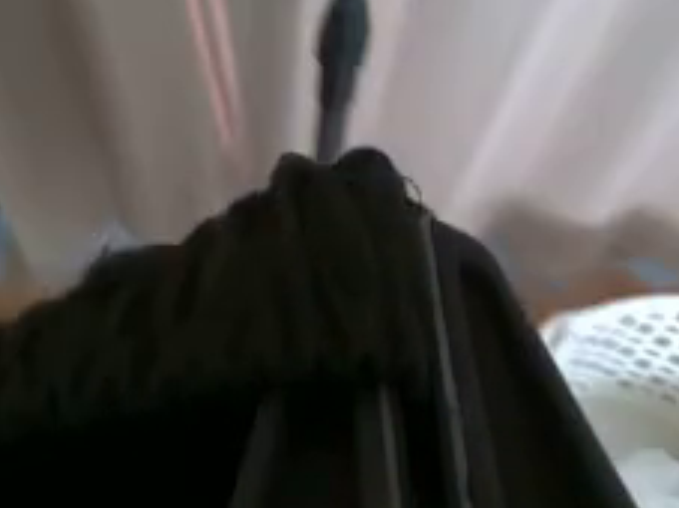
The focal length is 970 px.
Has pixel x=31, y=159 got more than 2 m of space between it and the camera? Answer yes or no.
=> No.
Find the distance between pixel x=638, y=186 and the camera.
=> 1.208 m.
Is the camera closer to pixel x=171, y=100 than to pixel x=569, y=252? Answer yes or no.
=> Yes.
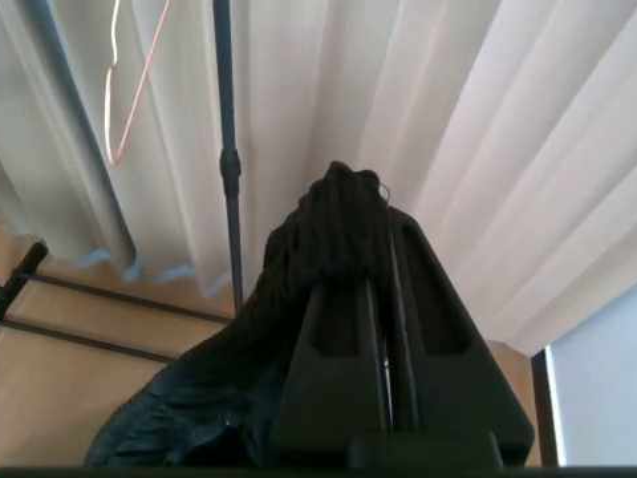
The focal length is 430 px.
Has pixel x=207, y=268 got more than 0.92 m of space between it and the camera? Answer yes or no.
=> Yes.
Find the distance between pixel x=384, y=154 and the camera.
=> 0.925 m.
Is the camera closer to pixel x=572, y=72 than to pixel x=121, y=166? Answer yes or no.
=> Yes.
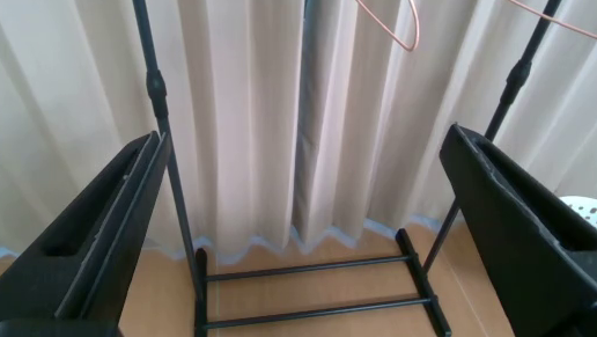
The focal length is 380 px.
Has pixel x=214, y=243 got more than 3 m of space between it and the camera? Answer yes or no.
=> No.
Find the distance between pixel x=287, y=285 and the camera.
=> 1.324 m.
Is the camera closer to pixel x=280, y=41 than to pixel x=580, y=191? Answer yes or no.
=> Yes.
